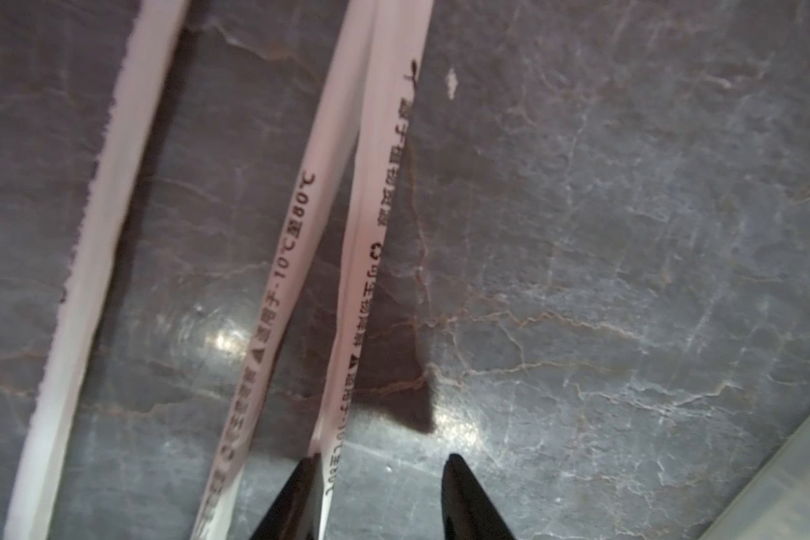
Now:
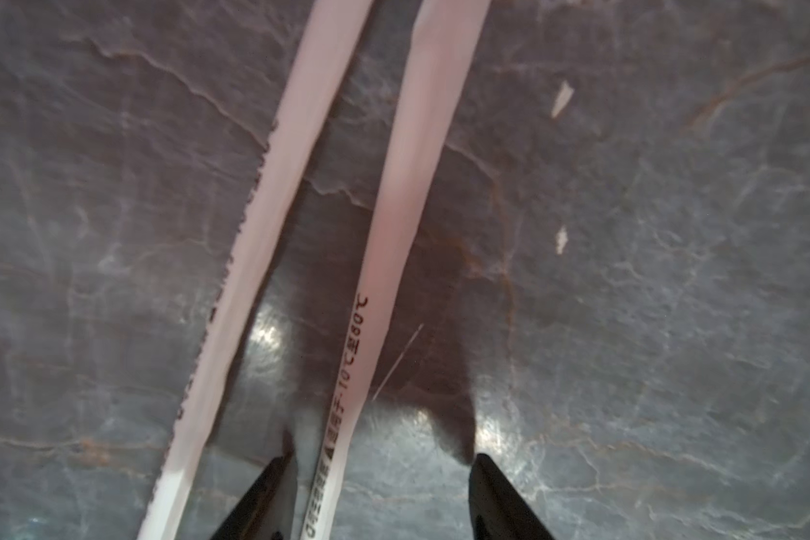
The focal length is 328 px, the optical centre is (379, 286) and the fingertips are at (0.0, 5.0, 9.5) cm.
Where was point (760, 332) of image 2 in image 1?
[654, 181]
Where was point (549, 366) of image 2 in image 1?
[457, 229]
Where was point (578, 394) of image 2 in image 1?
[491, 260]
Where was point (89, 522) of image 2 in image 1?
out of view
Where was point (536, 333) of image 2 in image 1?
[439, 191]
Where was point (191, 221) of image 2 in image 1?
[46, 66]
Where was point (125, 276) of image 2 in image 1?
out of view
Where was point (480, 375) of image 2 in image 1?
[389, 243]
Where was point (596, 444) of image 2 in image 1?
[516, 316]
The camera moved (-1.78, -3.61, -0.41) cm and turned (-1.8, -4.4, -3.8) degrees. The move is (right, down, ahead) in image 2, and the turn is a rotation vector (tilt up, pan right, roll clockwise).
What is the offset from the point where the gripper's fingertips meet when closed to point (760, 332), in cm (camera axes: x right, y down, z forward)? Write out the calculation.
Same point in image 1: (654, 181)
Lens distortion: small
With the camera's turn undone = (654, 181) rotated by (1.8, 4.4, 3.8) degrees = (711, 182)
Parallax in y = 182 - 332 = -150 px
Pixels from centre = 182 - 286 = -104 px
Depth = (focal length × move down - pixels from centre × move ahead) / parallax = (328 × (-3.61) - (-104) × (-0.41)) / (-150) = (-1184.08 - 42.64) / (-150) = -1226.72 / (-150) = 8.2 cm
Right of the camera = (x - centre x) × depth / focal length = (760 - 379) × 8.2 / 328 = 9.5 cm
Down from the camera = (y - centre y) × depth / focal length = (332 - 286) × 8.2 / 328 = 1.1 cm
From the fingertips = (right, down, depth) - fingertips = (9.5, 1.1, 8.2) - (0.0, 5.0, 9.5) = (9.5, -3.9, -1.3) cm
Between the fingers? no
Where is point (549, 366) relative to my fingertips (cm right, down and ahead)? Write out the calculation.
Same point in image 1: (457, 229)
Lens distortion: small
With the camera's turn undone = (457, 229) rotated by (1.8, 4.4, 3.8) degrees = (489, 223)
Parallax in y = 223 - 366 = -143 px
Pixels from centre = 223 - 286 = -63 px
Depth = (focal length × move down - pixels from centre × move ahead) / parallax = (328 × (-3.61) - (-63) × (-0.41)) / (-143) = (-1184.08 - 25.83) / (-143) = -1209.91 / (-143) = 8.5 cm
Right of the camera ≈ 4.4 cm
Down from the camera ≈ 1.9 cm
From the fingertips = (right, down, depth) - fingertips = (4.4, 1.9, 8.5) - (0.0, 5.0, 9.5) = (4.4, -3.1, -1.0) cm
Between the fingers? no
